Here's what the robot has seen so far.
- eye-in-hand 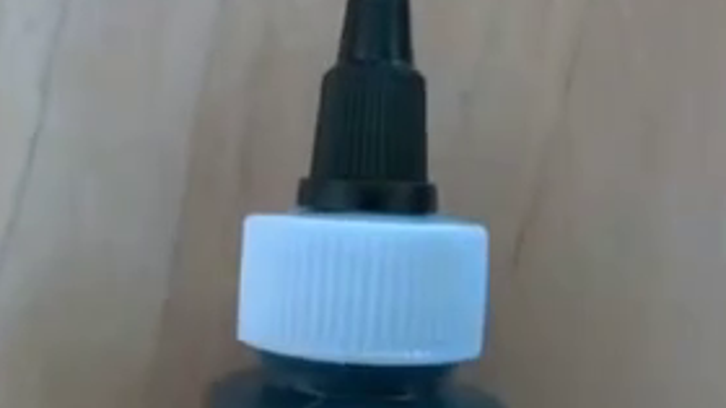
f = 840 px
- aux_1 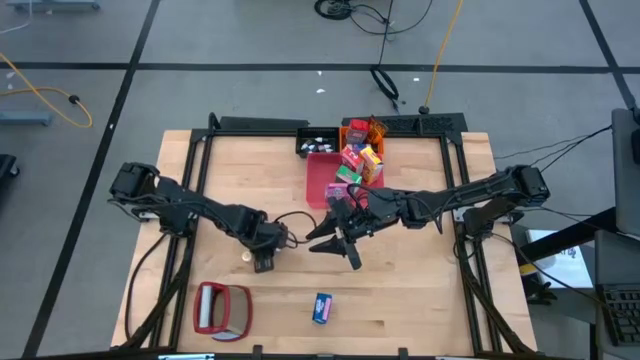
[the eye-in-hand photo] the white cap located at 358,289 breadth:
1.4 centimetres
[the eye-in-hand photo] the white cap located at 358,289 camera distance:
7.7 centimetres
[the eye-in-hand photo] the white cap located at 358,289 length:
2.4 centimetres
